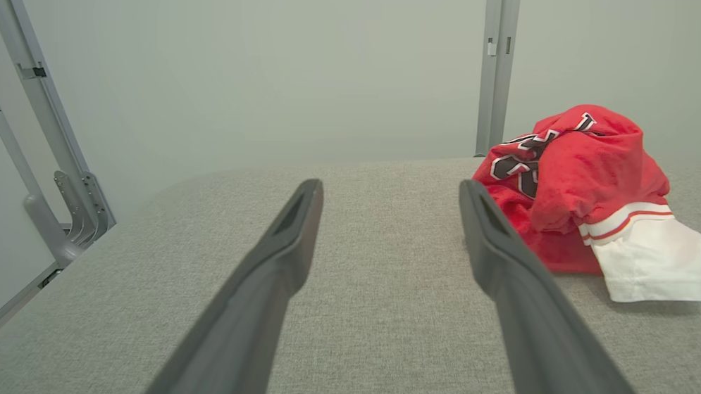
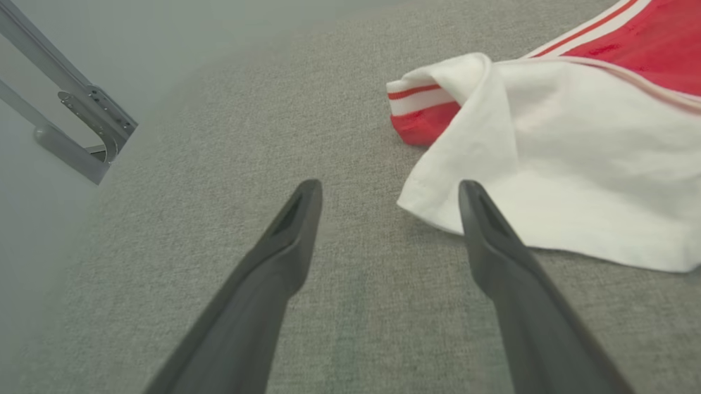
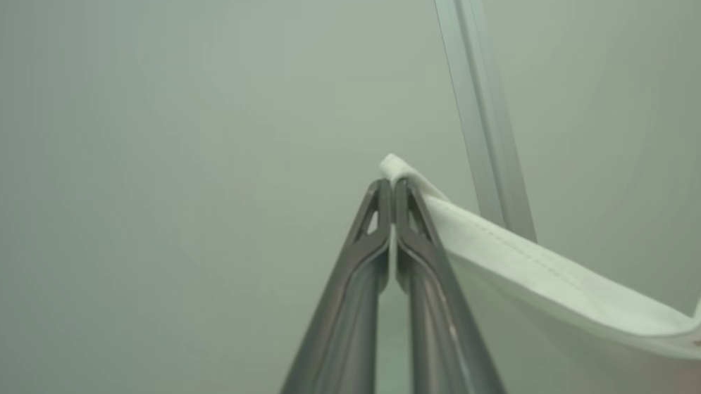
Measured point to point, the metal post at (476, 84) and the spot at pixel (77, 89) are 454 mm apart.
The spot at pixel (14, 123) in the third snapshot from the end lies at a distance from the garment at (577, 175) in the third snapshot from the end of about 1042 mm.
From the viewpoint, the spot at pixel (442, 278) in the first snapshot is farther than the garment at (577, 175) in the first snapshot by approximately 52 mm.
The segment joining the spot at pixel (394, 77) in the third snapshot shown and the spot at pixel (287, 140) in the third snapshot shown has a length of 156 mm.
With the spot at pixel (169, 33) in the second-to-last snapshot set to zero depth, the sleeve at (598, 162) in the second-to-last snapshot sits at -532 mm.
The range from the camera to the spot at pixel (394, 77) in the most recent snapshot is 424 mm.
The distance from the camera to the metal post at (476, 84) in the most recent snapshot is 424 mm.
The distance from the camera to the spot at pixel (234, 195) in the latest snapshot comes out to 381 mm.
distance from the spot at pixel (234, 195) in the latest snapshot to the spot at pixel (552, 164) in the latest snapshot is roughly 386 mm
